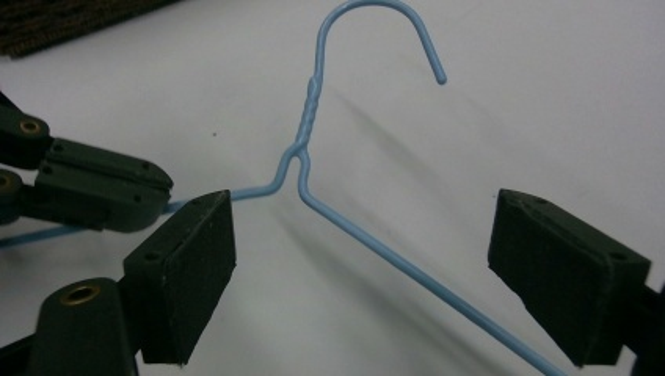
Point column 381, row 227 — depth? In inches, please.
around 6.6 in
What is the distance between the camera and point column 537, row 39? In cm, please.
around 24.4 cm
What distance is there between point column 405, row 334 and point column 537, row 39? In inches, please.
around 9.0 in
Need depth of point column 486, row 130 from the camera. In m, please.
around 0.199 m
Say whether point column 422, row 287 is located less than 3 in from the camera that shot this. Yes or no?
no
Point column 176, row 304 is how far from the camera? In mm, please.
around 65 mm
